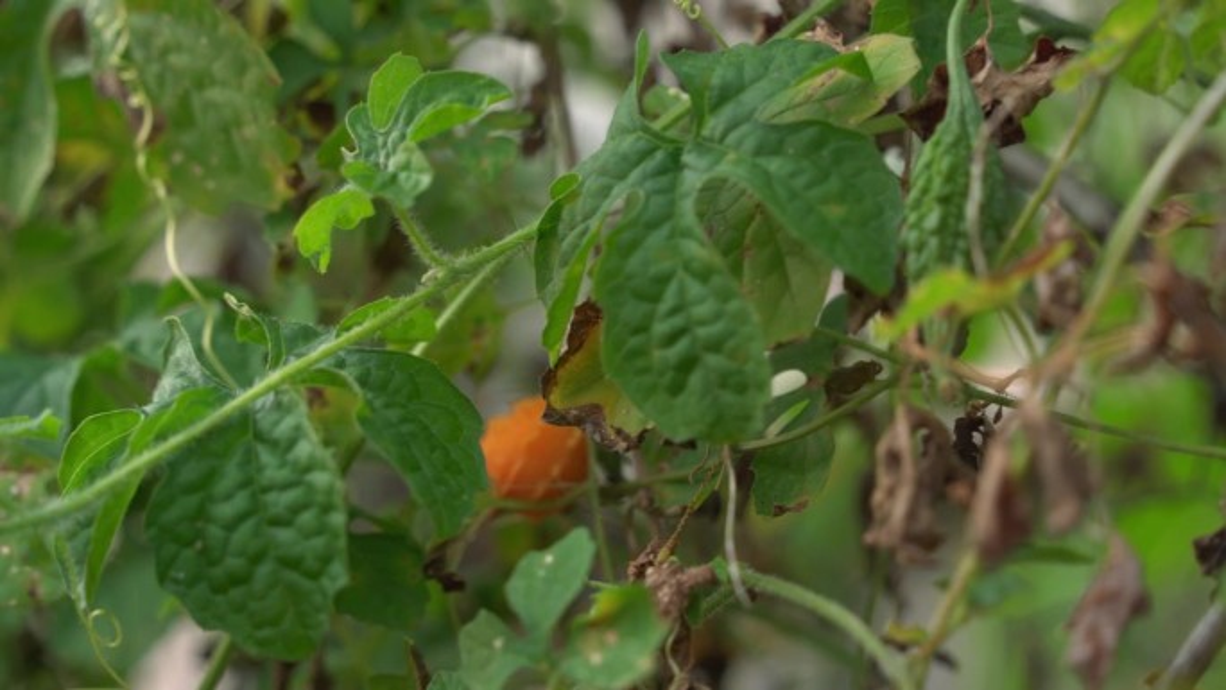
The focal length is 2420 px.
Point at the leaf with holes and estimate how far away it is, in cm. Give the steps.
Location: (671, 246)
Edge pixels: (624, 389), (818, 45)
Span in the image = √((818 − 624)² + (389 − 45)²) = 395 px
True span ≈ 7.6 cm
Distance from the camera = focal length × true span / span in the image = 2420 × 7.6 / 395 = 46.6 cm
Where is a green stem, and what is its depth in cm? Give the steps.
Location: (1054, 171)
Edge pixels: (997, 264), (1108, 79)
Span in the image = √((1108 − 997)² + (264 − 79)²) = 216 px
True span ≈ 4.0 cm
Distance from the camera = focal length × true span / span in the image = 2420 × 4.0 / 216 = 44.8 cm
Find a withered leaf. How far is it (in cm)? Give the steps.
Location: (993, 90)
Edge pixels: (904, 119), (1074, 54)
Span in the image = √((1074 − 904)² + (119 − 54)²) = 182 px
True span ≈ 3.8 cm
Distance from the camera = focal length × true span / span in the image = 2420 × 3.8 / 182 = 50.5 cm
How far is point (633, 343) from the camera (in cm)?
46.4
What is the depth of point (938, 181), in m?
0.451
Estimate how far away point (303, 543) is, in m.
0.507
